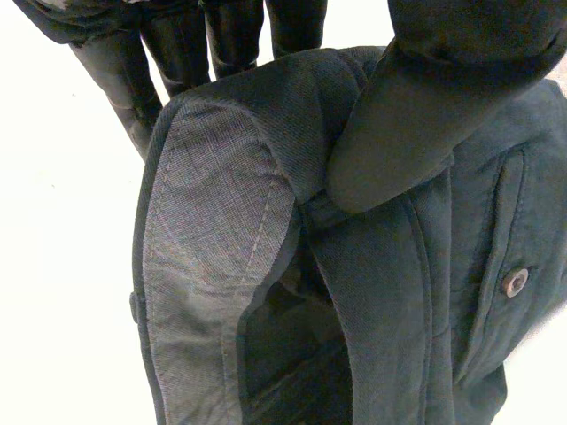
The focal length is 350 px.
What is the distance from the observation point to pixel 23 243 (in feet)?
1.923

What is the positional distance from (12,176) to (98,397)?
1.399 ft

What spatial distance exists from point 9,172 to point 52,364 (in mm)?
344

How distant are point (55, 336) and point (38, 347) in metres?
0.031

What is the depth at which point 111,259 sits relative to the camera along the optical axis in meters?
0.633

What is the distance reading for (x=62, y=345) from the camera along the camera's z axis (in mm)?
619

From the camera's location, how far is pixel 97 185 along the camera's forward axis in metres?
0.615

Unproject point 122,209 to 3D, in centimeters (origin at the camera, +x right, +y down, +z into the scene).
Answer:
(-29.5, -1.1, 63.2)

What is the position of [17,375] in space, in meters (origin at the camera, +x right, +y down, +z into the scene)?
(-0.465, 0.280, 0.601)

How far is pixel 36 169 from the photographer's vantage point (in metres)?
0.583

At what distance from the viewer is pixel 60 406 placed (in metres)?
0.627

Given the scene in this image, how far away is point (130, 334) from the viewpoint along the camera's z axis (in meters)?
0.654

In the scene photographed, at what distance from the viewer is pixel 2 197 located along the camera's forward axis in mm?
571

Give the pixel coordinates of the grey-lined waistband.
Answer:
(217, 229)

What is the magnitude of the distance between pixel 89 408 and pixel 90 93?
1.884 ft
